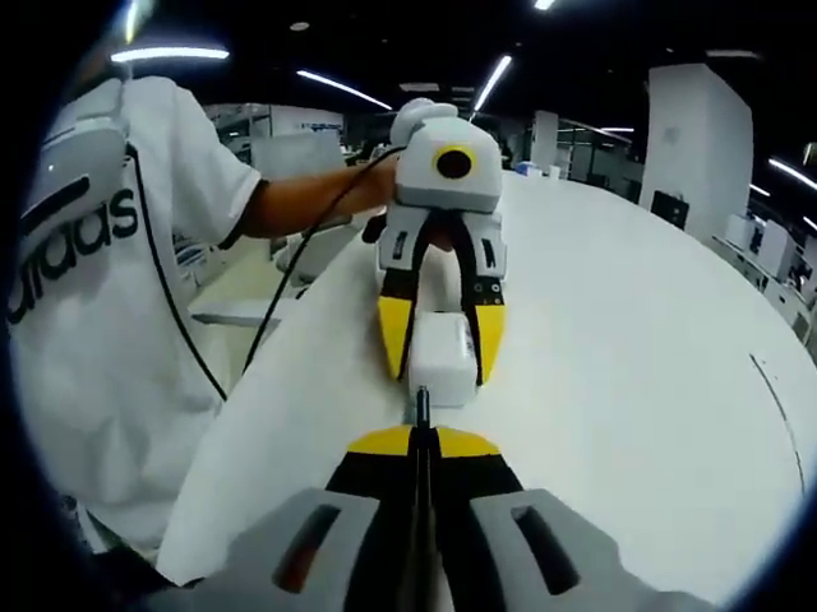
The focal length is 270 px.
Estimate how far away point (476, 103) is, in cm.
484.5
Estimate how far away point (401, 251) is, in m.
0.18
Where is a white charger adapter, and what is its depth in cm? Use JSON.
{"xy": [441, 353], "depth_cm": 14.7}
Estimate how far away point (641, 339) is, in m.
0.20
